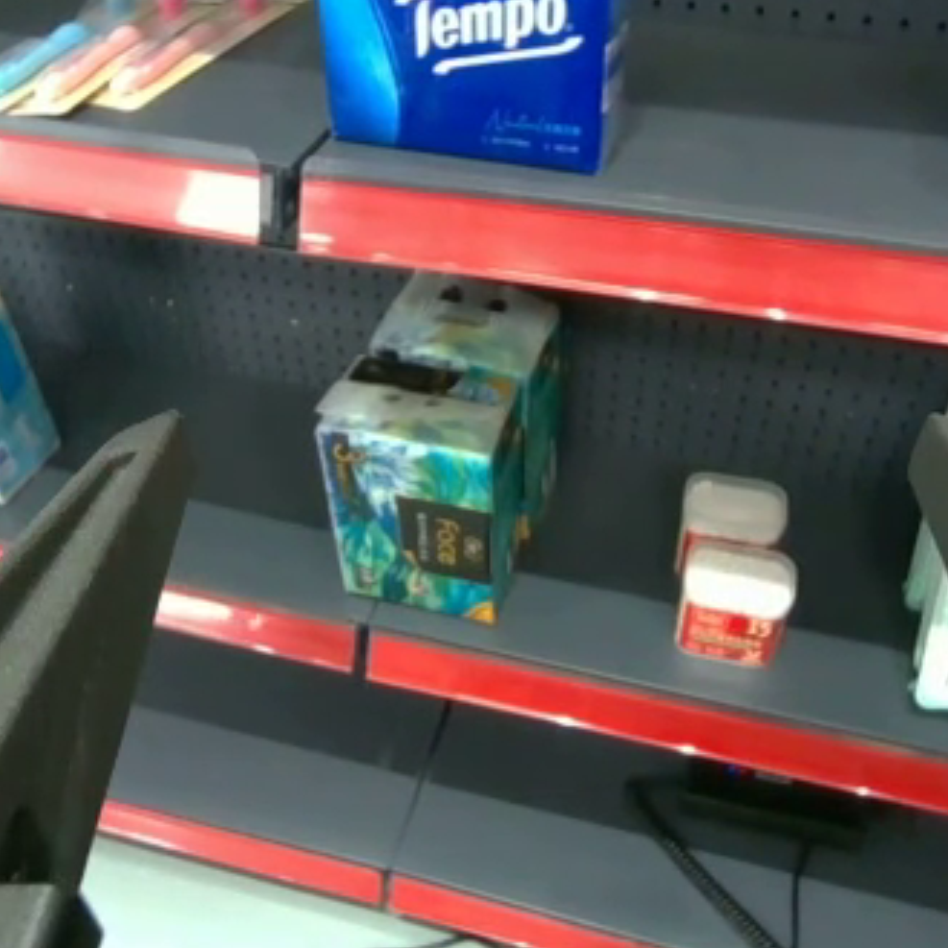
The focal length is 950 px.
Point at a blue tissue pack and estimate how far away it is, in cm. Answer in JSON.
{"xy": [471, 36], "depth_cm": 47.4}
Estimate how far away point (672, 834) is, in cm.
98.2
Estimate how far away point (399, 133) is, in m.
0.518
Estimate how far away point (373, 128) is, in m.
0.520
